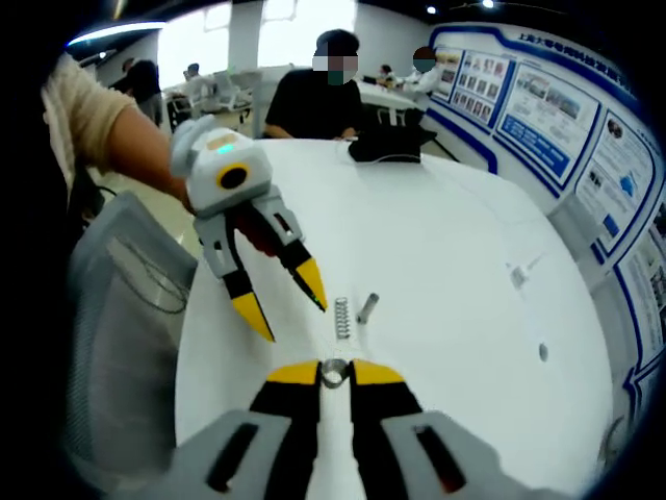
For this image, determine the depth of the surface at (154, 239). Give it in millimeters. 214mm
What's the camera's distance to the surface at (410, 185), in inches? 19.6in
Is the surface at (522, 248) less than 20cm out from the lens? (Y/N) N
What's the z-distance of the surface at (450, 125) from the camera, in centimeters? 270.7cm
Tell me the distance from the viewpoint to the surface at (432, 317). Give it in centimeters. 28.3cm
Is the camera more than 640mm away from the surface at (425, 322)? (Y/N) N
